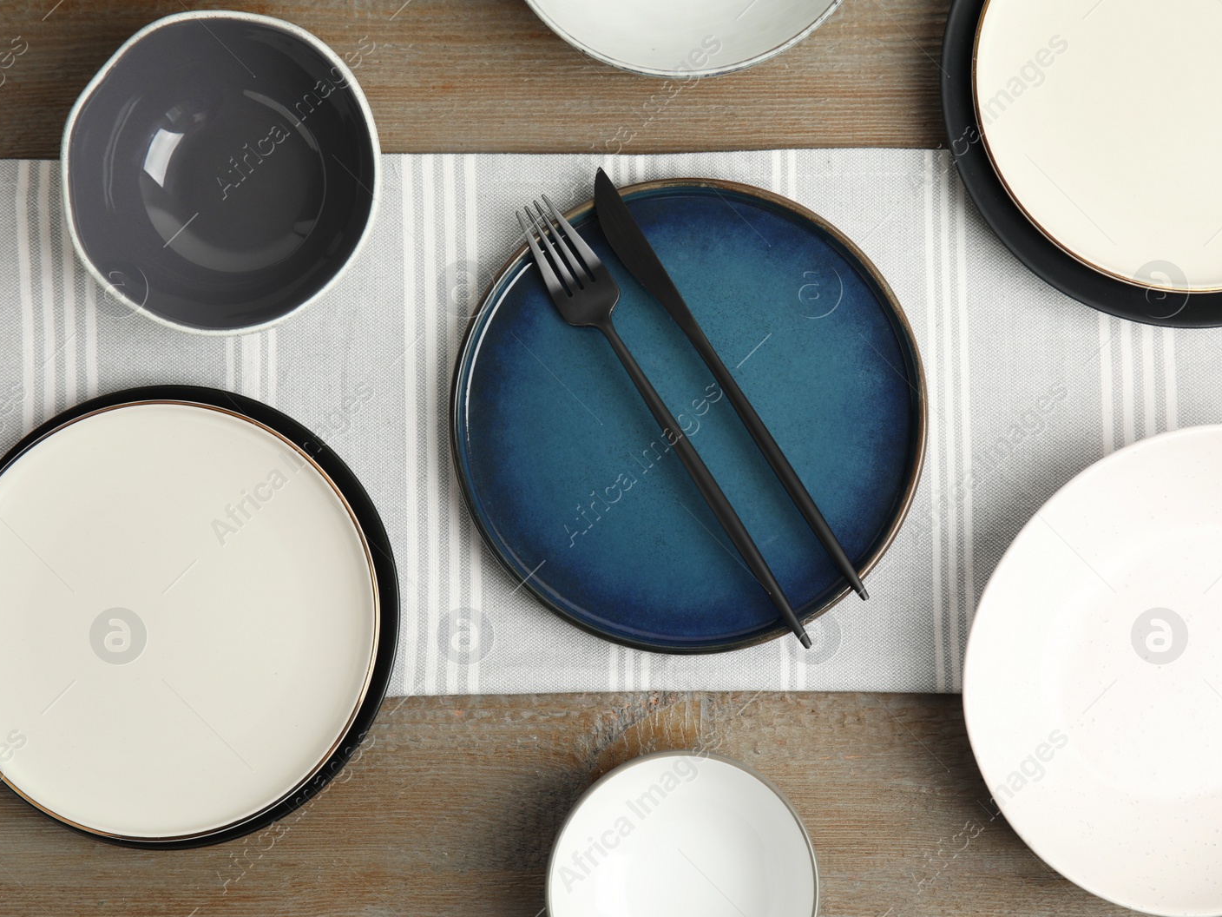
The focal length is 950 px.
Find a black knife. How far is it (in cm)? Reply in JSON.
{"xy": [687, 322], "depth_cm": 40.1}
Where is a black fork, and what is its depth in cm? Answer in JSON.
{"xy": [594, 308], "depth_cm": 40.2}
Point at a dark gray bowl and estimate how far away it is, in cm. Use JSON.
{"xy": [220, 169], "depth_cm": 40.1}
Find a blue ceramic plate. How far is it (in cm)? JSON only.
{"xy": [615, 456], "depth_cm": 40.8}
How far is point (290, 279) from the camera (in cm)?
39.3
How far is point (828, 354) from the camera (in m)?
0.407
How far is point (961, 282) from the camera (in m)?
0.418
